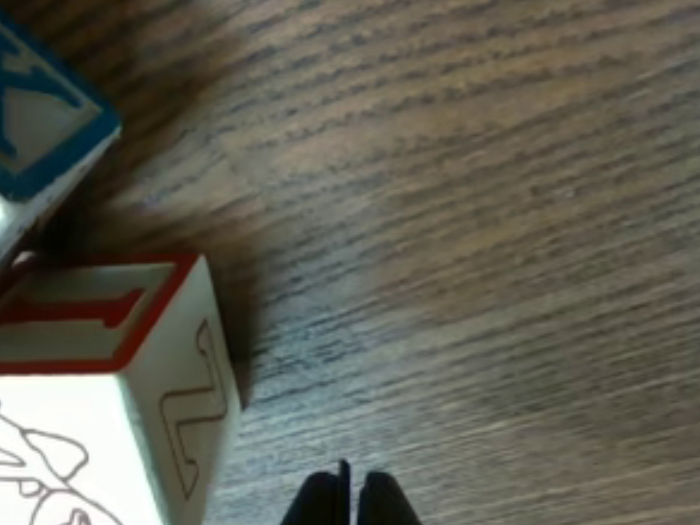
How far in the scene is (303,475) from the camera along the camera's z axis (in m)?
0.129

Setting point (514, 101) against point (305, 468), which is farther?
point (305, 468)

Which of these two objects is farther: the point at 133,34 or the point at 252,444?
the point at 252,444

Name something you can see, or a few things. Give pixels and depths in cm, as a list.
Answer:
- fish cube (73, 427): 8.9 cm

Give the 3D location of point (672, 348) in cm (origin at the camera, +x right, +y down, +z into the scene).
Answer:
(4.5, 1.2, 10.8)

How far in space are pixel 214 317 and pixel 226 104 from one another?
0.031m

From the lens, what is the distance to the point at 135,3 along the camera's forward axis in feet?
0.312

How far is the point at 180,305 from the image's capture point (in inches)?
3.94

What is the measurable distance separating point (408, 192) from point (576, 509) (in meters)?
0.060

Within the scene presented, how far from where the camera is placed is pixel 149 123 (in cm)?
10.2

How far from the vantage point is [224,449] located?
0.374 feet

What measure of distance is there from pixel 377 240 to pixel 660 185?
3.7 cm

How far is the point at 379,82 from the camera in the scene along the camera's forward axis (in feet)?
0.314

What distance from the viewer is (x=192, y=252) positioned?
111mm

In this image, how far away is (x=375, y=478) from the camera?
0.294 ft

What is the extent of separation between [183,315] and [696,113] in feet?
0.224

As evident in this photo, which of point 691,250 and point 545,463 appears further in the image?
point 545,463

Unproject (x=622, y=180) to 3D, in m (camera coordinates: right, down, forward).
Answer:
(0.034, -0.010, 0.097)
